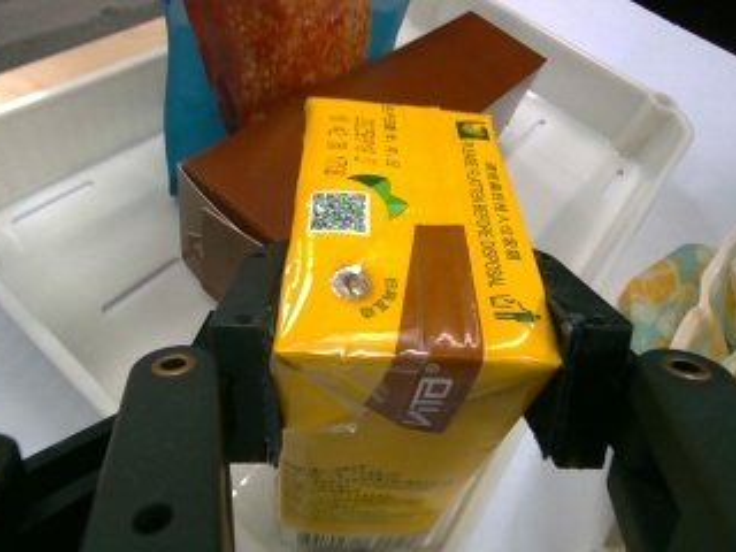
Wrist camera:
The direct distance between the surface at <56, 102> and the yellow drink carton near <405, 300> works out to 7.0in.
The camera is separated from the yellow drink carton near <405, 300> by 3.0in.
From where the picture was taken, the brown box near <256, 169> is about 6.2in away.
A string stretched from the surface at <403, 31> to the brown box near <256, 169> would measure 9.2in.
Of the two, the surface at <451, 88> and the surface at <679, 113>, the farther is the surface at <679, 113>.
